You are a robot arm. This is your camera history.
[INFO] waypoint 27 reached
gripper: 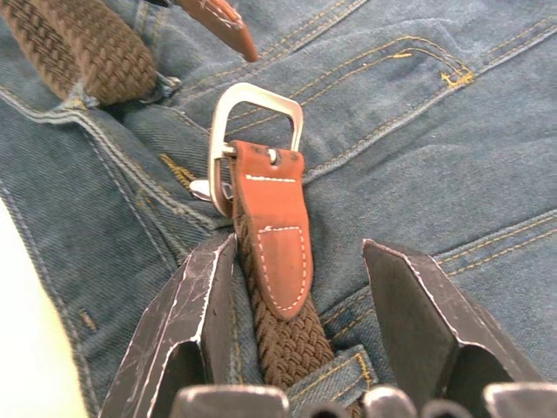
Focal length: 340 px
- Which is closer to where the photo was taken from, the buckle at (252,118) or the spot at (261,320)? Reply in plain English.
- Weighing the buckle at (252,118) against the spot at (261,320) for camera distance, the nearer is the spot at (261,320).
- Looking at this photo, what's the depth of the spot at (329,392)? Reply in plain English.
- The spot at (329,392) appears at a camera distance of 4.2 in.
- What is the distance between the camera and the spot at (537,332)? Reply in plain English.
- The spot at (537,332) sits 5.3 in from the camera.
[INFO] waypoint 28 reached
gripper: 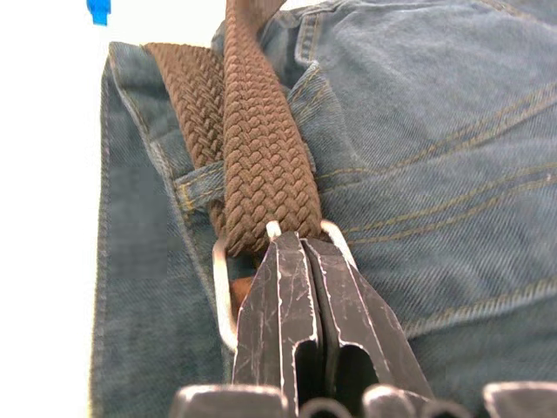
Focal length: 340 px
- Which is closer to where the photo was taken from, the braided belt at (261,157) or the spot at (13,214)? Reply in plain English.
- In the comparison between the braided belt at (261,157) and the spot at (13,214), the closer to the camera is the braided belt at (261,157).
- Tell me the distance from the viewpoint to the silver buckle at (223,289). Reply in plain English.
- The distance from the camera to the silver buckle at (223,289) comes out to 3.8 in.
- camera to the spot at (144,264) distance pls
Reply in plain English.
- The spot at (144,264) sits 5.3 in from the camera.
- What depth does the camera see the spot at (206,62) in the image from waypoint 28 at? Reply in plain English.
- The spot at (206,62) in the image from waypoint 28 has a depth from the camera of 5.8 in.
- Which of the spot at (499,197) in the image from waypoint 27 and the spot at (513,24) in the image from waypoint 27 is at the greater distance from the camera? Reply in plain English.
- Between the spot at (499,197) in the image from waypoint 27 and the spot at (513,24) in the image from waypoint 27, the greater distance from the camera belongs to the spot at (513,24) in the image from waypoint 27.
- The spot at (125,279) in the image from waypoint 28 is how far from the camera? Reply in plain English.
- Seen from the camera, the spot at (125,279) in the image from waypoint 28 lies at a depth of 5.3 in.
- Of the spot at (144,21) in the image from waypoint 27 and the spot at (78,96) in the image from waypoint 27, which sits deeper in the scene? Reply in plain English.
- Out of the spot at (144,21) in the image from waypoint 27 and the spot at (78,96) in the image from waypoint 27, the one further from the camera is the spot at (144,21) in the image from waypoint 27.
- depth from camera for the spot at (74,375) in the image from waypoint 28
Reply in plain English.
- In camera coordinates, the spot at (74,375) in the image from waypoint 28 has a depth of 4.6 in.
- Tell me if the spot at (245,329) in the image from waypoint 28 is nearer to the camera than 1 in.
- no
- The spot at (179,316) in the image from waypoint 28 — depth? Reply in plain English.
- The spot at (179,316) in the image from waypoint 28 appears at a camera distance of 4.7 in.
